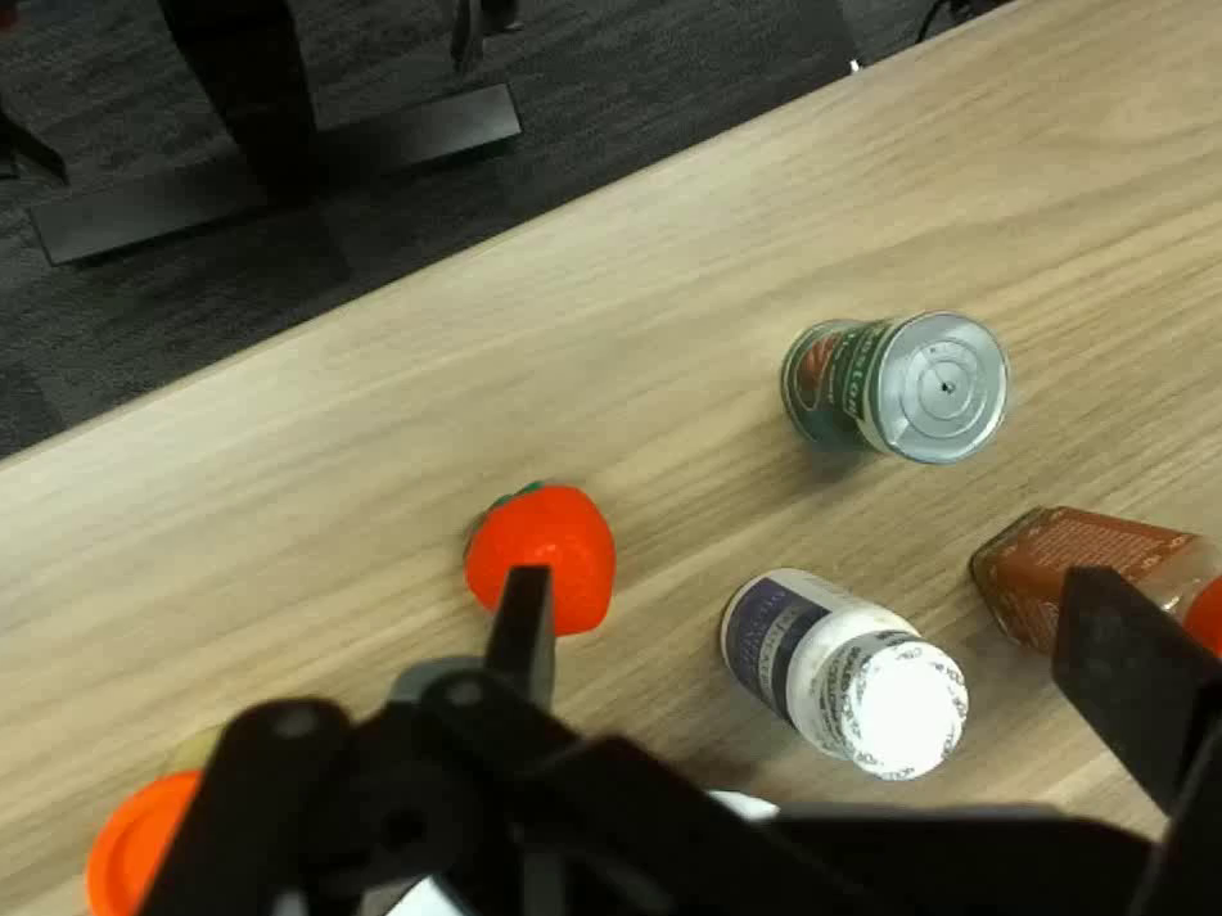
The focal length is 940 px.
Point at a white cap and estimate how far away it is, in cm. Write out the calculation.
Position in the image: (903, 711)
Edge pixels: (896, 778), (910, 635)
Span in pixels = sqrt((910 - 896)^2 + (778 - 635)^2) = 144 px
Physical span ≈ 4.1 cm
Distance = focal length * physical span / span in pixels = 940 * 4.1 / 144 = 26.8 cm
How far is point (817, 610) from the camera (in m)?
0.29
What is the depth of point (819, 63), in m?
1.42
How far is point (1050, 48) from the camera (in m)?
0.34
